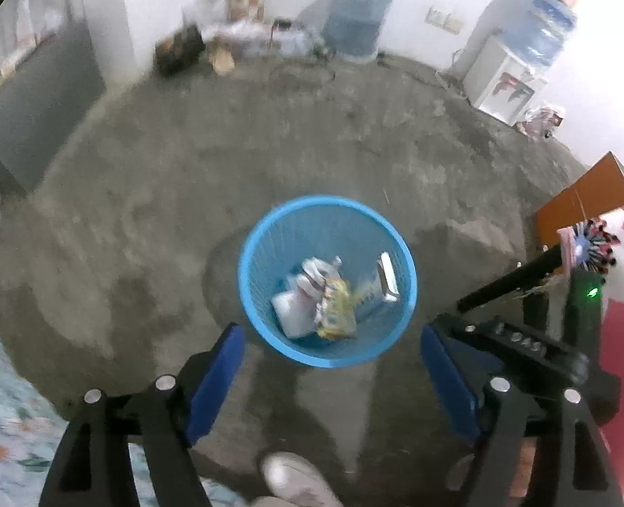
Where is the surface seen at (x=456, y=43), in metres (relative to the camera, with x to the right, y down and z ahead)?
(0.675, -1.021, 0.913)

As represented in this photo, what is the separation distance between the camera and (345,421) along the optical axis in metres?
0.49

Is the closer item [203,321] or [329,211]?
[329,211]

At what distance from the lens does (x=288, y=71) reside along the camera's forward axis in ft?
2.96

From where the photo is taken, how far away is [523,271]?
1.314ft

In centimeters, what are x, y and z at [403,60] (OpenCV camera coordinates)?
(44.1, -96.4, 108.5)

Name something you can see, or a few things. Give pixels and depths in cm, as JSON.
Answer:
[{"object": "bare concrete floor", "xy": [149, 189], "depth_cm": 63.5}, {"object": "shoe", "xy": [299, 483], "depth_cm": 38.2}, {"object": "blue bin", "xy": [256, 297], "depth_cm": 38.2}]

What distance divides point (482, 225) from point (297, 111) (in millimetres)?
679

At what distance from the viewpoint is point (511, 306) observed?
2.042 feet

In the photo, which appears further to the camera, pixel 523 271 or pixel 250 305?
pixel 523 271

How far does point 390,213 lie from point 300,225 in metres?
0.34

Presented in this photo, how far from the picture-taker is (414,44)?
99.8 cm

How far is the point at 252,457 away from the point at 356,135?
0.88 metres

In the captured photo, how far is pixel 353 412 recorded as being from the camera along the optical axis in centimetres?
50.0

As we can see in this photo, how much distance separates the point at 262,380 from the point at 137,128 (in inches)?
33.16

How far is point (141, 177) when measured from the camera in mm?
646

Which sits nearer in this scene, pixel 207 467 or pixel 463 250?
pixel 207 467

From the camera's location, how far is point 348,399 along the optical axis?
0.51 m
